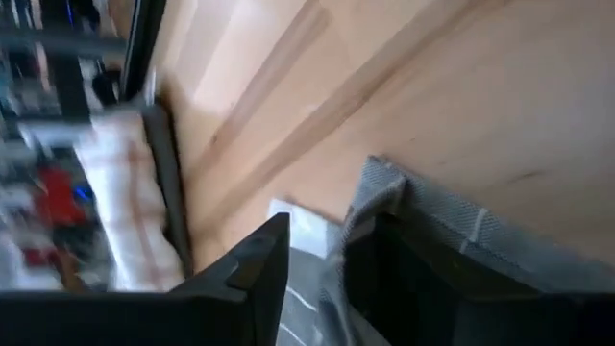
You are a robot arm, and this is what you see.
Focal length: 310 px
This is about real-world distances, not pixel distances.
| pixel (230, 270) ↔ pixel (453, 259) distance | 5.0cm |
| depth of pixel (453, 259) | 7.1cm |
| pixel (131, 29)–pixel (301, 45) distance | 24.3cm |
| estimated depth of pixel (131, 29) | 29.9cm |
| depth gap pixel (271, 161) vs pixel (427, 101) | 7.4cm |
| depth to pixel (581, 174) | 7.3cm |
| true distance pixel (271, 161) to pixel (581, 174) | 13.2cm |
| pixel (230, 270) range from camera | 6.4cm |
